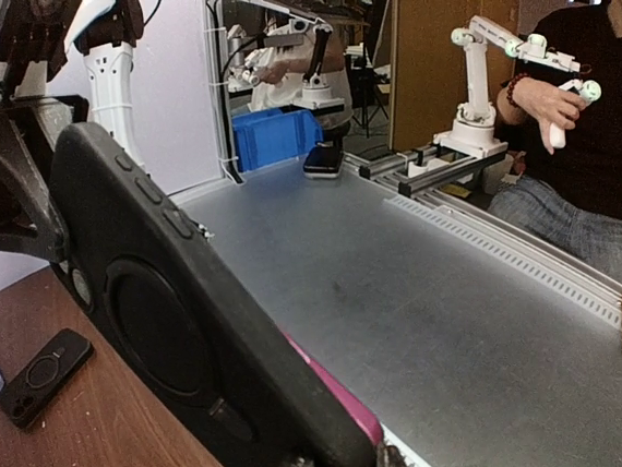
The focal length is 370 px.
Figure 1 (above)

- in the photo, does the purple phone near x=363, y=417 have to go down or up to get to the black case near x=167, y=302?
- Up
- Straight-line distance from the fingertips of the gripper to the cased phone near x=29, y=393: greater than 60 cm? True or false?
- False
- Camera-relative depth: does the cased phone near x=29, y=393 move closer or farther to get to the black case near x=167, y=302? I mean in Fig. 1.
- Closer
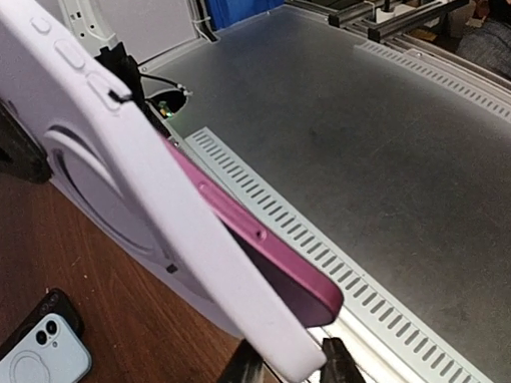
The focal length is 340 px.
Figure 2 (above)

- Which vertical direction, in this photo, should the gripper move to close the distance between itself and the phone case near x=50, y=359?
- Down
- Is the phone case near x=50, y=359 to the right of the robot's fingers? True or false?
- False
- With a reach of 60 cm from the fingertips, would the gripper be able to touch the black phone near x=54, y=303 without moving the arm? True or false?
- True
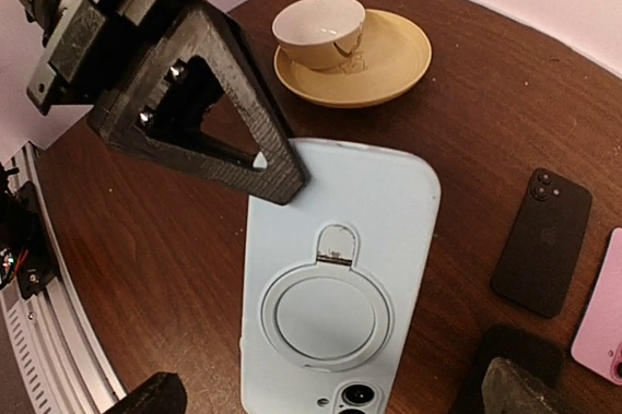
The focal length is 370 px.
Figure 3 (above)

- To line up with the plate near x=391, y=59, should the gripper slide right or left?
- Right
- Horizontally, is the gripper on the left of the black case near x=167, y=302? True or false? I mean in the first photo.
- False
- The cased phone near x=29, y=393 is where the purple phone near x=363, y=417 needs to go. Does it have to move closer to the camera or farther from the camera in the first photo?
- Farther
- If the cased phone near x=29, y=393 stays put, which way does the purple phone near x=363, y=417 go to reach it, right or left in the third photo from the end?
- Left
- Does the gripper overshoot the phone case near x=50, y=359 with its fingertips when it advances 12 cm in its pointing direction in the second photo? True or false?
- True
